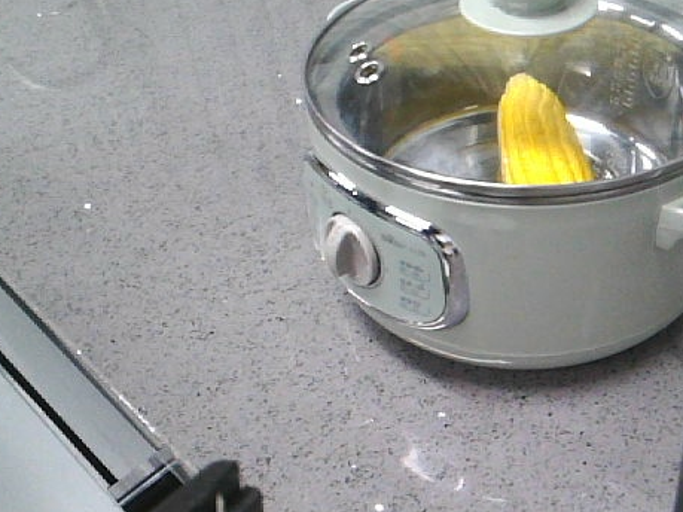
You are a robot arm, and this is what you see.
Question: If a robot asked for the item further left, in the camera's view, chose wrongly, which did it take, the yellow corn or the knob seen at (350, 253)?
Answer: The yellow corn

Question: If someone wants the gripper to back off from the knob, which way, left or right, should they move it in the camera's view?
Answer: Right

